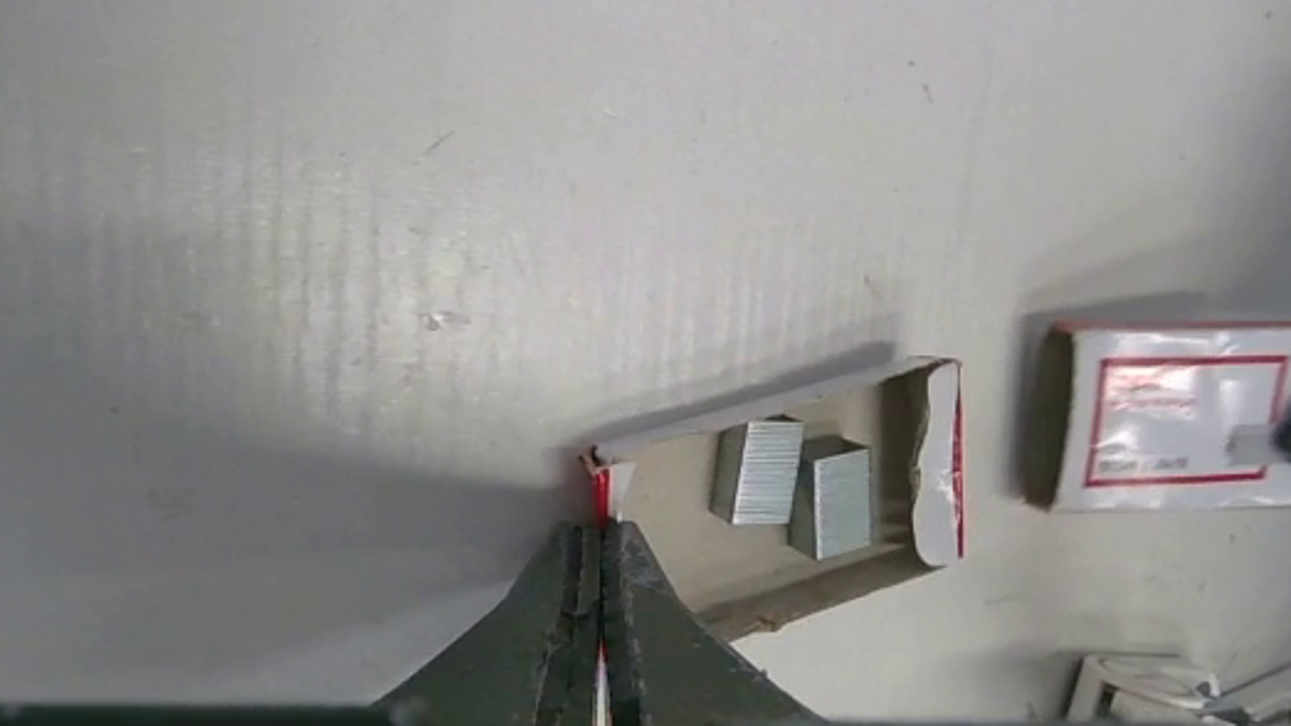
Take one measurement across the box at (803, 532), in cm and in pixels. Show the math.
Real size: about 4.0 cm
Edges: (767, 397), (824, 609)
Apparent size = sqrt((824 - 767)^2 + (609 - 397)^2) = 220 px
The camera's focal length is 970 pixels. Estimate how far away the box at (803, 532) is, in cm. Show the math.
Distance from the camera = focal length * real size / apparent size = 970 * 4.0 / 220 = 17.6 cm
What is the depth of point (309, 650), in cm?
13.5
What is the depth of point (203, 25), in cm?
11.3
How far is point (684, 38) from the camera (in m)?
0.145
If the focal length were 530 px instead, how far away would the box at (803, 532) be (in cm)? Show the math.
Distance from the camera = focal length * real size / apparent size = 530 * 4.0 / 220 = 9.6 cm
